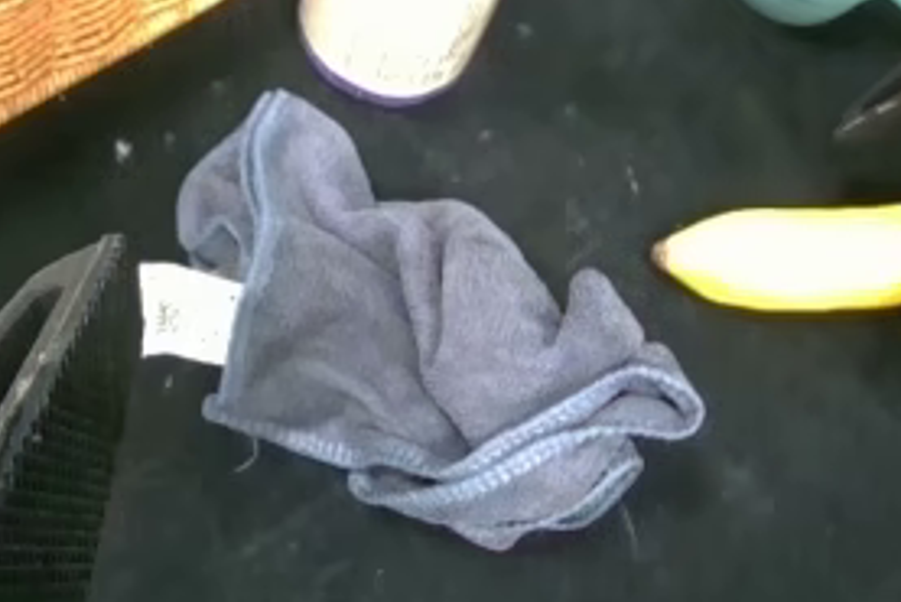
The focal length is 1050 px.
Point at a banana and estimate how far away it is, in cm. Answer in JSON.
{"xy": [769, 261], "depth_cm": 35.3}
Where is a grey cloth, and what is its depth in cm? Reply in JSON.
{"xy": [414, 372], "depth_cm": 29.0}
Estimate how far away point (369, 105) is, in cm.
36.5
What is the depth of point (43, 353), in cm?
10.0
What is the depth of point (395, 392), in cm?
29.1
